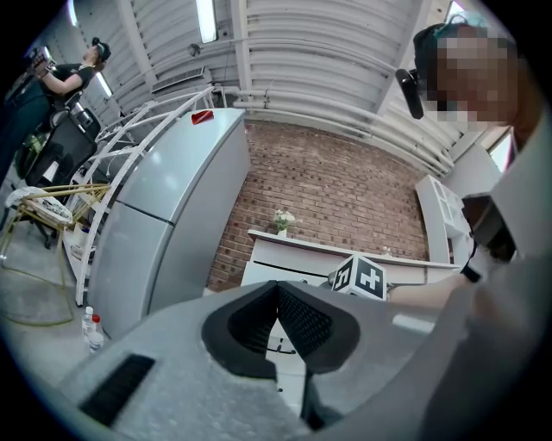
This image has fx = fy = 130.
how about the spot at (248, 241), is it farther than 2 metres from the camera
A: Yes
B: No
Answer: B
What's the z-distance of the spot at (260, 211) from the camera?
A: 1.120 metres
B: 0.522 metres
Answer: A
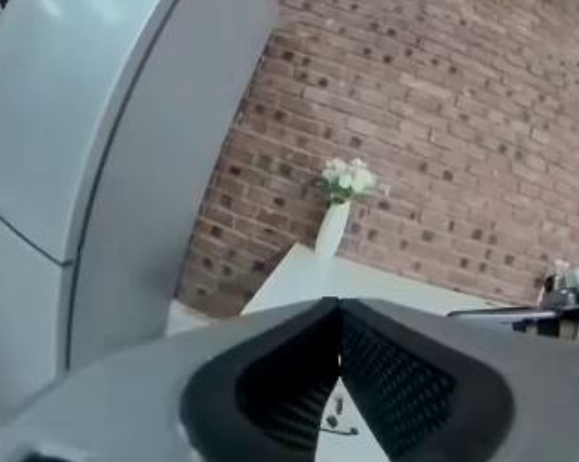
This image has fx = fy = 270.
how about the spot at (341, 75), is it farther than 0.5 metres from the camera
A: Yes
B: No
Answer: A
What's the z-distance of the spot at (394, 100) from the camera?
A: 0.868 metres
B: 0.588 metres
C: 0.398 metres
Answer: A
